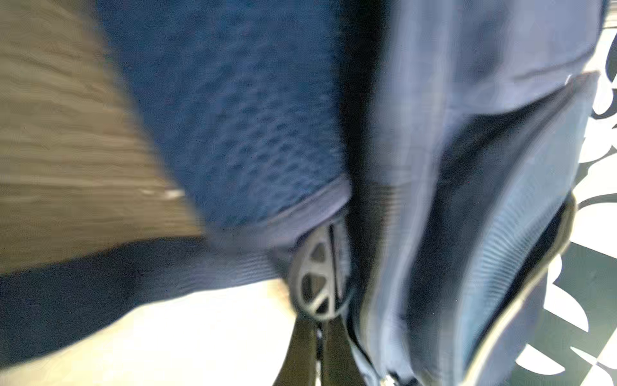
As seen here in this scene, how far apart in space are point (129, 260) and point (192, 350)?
0.059 meters

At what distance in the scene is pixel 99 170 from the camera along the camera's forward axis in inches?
2.44

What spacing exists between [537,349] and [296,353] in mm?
815

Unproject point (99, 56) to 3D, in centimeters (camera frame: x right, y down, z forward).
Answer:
(-5.6, -3.1, 5.5)

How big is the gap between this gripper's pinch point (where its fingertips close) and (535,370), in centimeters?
81.0

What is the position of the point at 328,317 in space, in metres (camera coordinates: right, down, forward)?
(0.005, 0.044, 0.076)

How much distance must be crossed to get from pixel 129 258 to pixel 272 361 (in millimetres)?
126

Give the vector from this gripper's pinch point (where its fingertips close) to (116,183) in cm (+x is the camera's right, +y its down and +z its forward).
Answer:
(-6.0, -5.1, -2.9)

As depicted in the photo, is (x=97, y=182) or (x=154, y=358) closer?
(x=97, y=182)

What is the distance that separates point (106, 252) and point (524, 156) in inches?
5.48

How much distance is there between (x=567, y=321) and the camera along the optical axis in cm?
51.0

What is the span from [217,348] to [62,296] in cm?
7.4

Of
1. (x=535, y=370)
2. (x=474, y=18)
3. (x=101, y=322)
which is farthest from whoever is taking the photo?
(x=535, y=370)

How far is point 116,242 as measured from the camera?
0.233ft

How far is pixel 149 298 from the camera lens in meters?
0.081

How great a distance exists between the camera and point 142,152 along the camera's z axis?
0.067 metres

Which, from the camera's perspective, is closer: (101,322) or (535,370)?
(101,322)

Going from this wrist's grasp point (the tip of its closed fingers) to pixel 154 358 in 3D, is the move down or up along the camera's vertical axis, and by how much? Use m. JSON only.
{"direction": "down", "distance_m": 0.019}

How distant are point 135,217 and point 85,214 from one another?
11 millimetres

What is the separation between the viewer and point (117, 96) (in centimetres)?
5.9

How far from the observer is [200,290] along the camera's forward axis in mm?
92

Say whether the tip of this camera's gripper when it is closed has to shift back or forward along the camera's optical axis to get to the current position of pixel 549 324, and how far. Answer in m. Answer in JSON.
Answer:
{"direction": "forward", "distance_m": 0.435}

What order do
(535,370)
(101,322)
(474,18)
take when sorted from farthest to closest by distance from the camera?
(535,370) > (101,322) > (474,18)

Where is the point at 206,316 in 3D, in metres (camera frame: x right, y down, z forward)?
(-0.052, 0.058, 0.103)

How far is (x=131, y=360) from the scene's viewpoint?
0.086 meters

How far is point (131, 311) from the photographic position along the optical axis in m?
0.080
